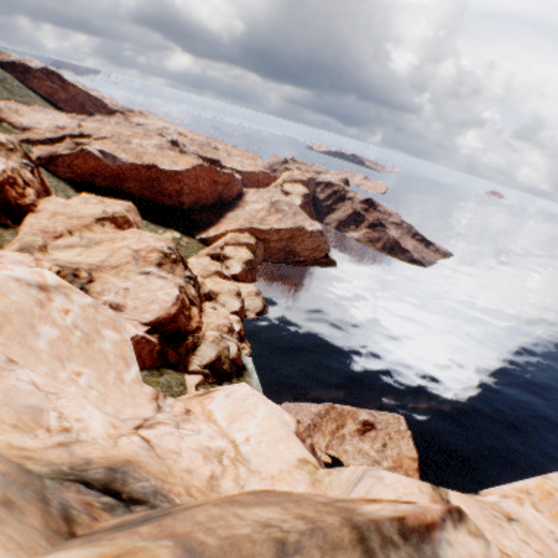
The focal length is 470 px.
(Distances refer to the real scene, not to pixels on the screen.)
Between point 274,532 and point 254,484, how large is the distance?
286 inches

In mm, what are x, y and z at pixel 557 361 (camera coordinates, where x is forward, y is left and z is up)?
(78438, -46146, -14122)

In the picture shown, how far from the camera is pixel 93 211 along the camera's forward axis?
2335 inches

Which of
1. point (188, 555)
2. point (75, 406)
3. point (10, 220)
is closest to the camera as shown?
point (188, 555)

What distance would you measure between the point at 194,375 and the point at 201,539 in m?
39.4

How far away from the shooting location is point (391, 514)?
4.73m

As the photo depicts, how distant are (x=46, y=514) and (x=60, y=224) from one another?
5376 cm

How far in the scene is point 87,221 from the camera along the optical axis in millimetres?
57178

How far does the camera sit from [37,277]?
15333 mm

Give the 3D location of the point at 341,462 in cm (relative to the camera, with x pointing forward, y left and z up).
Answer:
(4062, -562, -1660)

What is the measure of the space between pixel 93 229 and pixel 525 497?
54.4 metres

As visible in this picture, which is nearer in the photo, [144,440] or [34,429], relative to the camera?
[34,429]

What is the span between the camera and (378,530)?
4320 mm

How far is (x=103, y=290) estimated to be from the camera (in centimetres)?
4414

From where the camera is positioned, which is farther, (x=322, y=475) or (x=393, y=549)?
(x=322, y=475)

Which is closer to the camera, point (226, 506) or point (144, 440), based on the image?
point (226, 506)

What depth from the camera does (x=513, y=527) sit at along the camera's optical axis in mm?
10447

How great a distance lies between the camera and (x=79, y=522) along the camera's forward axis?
552 cm

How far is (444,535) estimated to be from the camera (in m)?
4.83

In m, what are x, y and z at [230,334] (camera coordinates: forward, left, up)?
(48.85, 5.16, -6.12)

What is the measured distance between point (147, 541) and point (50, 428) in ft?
22.0

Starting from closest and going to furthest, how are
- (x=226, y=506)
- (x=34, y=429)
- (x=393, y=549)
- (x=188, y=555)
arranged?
(x=188, y=555), (x=393, y=549), (x=226, y=506), (x=34, y=429)

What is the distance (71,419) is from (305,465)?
6.13m
